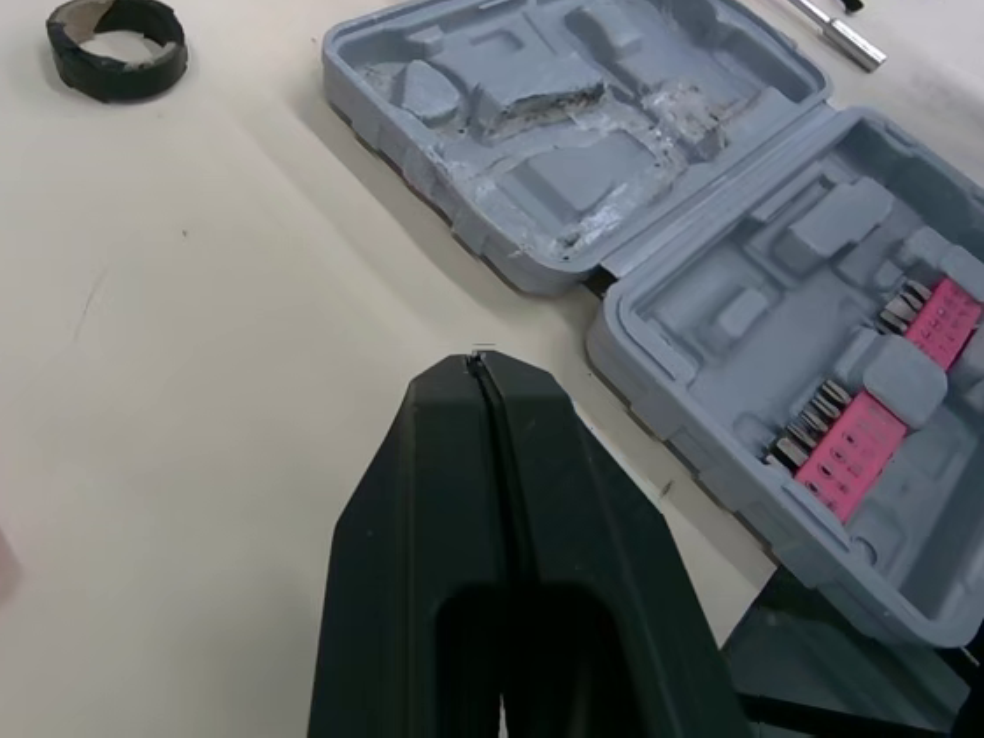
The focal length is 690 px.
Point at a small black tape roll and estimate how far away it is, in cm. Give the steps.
Location: (104, 79)
Edge pixels: (54, 59), (183, 33)
Apparent size = √((183 − 54)² + (59 − 33)²) = 132 px
True size ≈ 4.1 cm
Distance = focal length × true size / apparent size = 690 × 4.1 / 132 = 21.4 cm
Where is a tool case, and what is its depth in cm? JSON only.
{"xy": [595, 114], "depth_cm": 26.0}
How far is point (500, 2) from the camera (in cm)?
27.3
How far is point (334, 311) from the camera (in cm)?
19.4
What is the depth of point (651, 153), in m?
0.258
